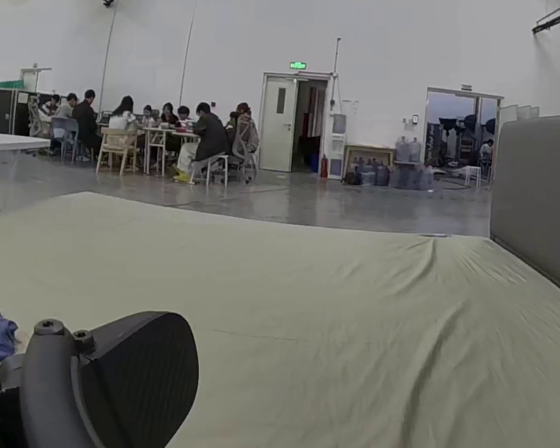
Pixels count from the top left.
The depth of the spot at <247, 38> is 686 centimetres.
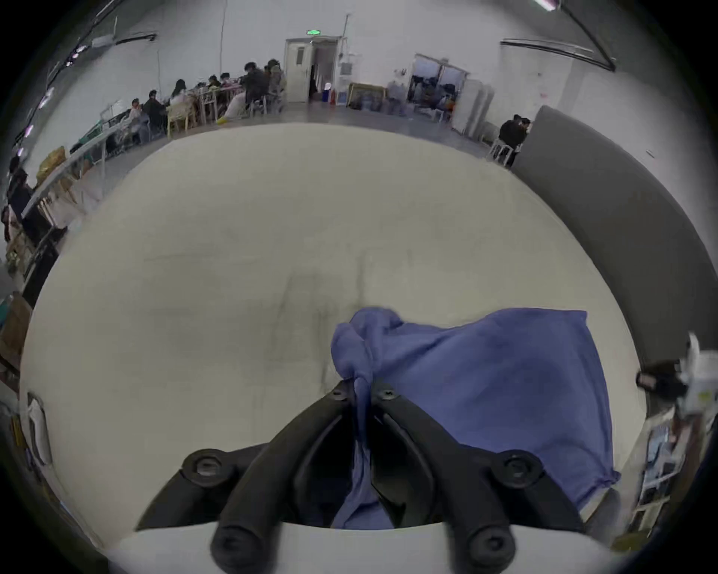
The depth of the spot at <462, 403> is 17 centimetres.
